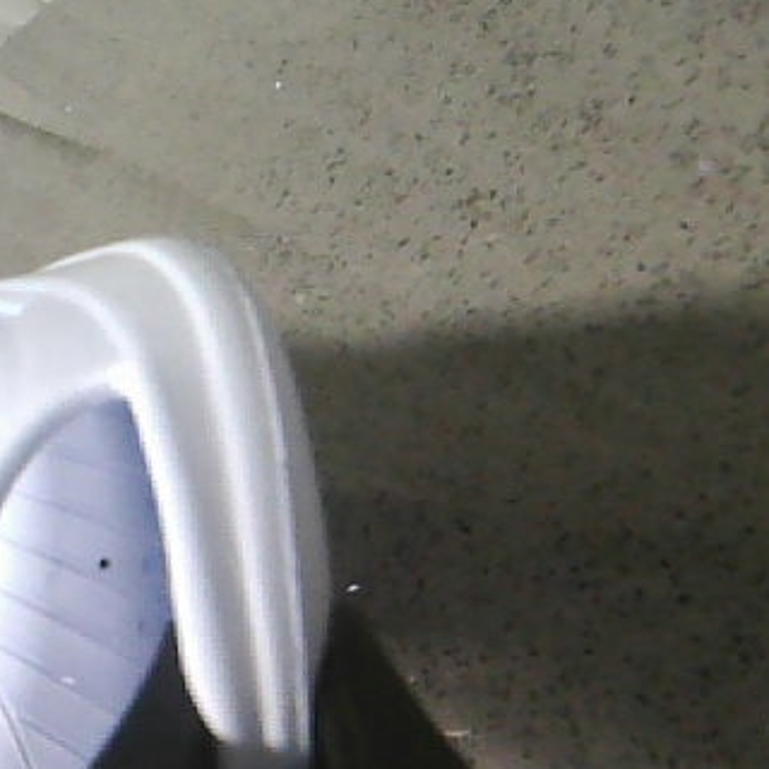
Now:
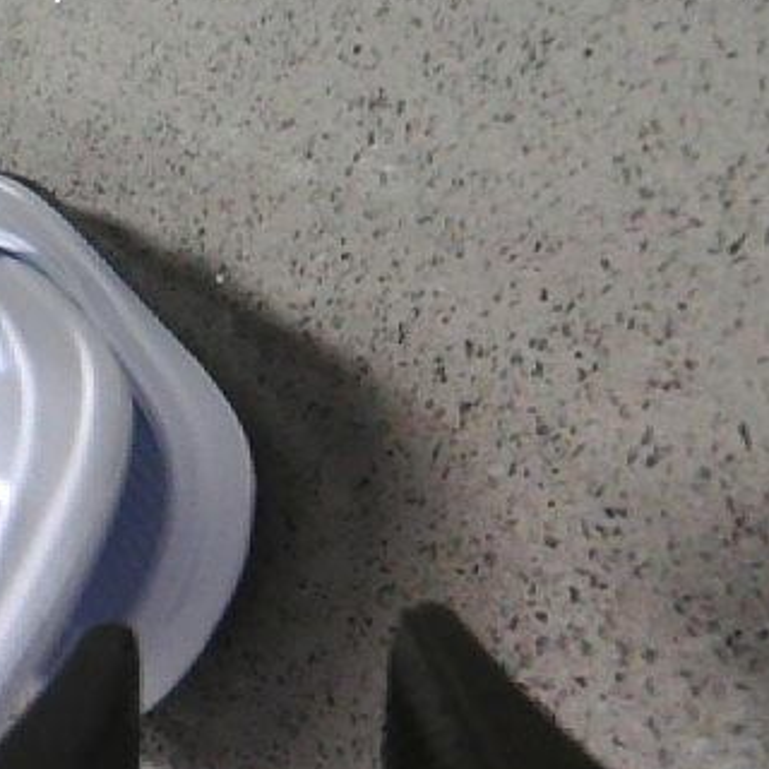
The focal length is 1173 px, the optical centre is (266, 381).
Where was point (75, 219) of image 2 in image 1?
hidden
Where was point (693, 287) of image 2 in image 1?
[759, 214]
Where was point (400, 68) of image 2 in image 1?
[486, 172]
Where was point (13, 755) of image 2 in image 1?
on the gripper
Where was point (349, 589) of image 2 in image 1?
[528, 557]
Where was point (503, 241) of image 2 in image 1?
[599, 249]
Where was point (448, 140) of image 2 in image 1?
[536, 202]
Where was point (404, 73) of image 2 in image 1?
[491, 173]
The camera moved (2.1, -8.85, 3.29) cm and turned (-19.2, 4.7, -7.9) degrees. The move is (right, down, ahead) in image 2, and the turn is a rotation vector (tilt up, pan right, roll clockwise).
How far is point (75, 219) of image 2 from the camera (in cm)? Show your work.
Same point in image 1: hidden, so can't triangulate
Estimated depth ≈ 35.6 cm
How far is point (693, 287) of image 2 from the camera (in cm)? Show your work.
Same point in image 1: (759, 214)
Lens distortion: small
Without the rotation = (759, 214) rotated by (19.2, -4.7, 7.9) degrees = (739, -138)
Parallax in y = -138 - 287 = -425 px
Pixels from centre = -138 - 381 = -519 px
Depth = (focal length · move down - pixels from centre · move ahead) / parallax = (1173 · (-8.85) - (-519) · 3.29) / (-425) = (-10381.05 - (-1707.51)) / (-425) = -8673.54 / (-425) = 20.4 cm
